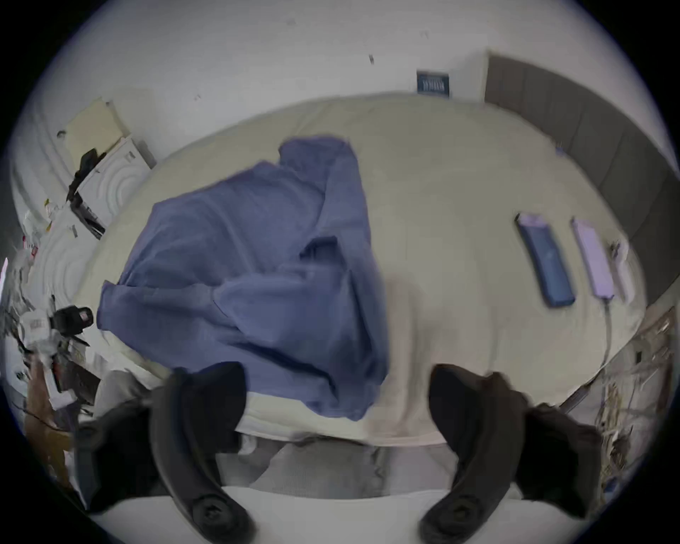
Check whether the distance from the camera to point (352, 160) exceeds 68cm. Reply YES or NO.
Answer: NO
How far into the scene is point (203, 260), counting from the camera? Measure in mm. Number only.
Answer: 264
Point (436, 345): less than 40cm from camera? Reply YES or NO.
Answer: YES
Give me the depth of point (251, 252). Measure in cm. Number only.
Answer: 25.5
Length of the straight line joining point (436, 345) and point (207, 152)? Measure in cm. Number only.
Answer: 88.1
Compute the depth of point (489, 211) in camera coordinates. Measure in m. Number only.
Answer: 0.236
